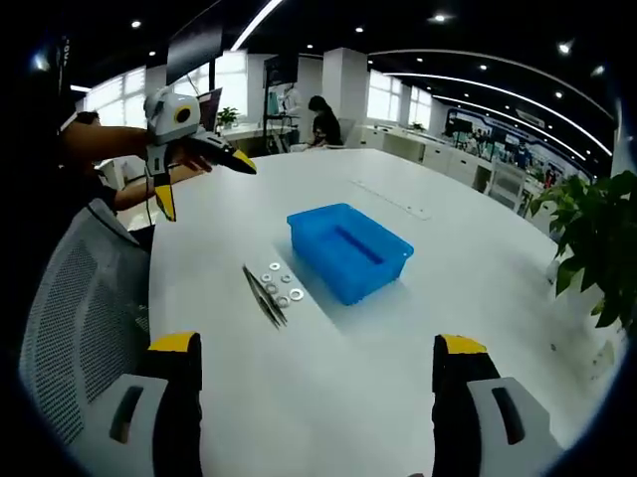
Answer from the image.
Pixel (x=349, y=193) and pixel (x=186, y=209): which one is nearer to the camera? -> pixel (x=186, y=209)
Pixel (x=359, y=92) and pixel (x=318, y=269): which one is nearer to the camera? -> pixel (x=318, y=269)
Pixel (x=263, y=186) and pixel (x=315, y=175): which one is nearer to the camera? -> pixel (x=263, y=186)
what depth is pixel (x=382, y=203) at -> about 52.5 cm
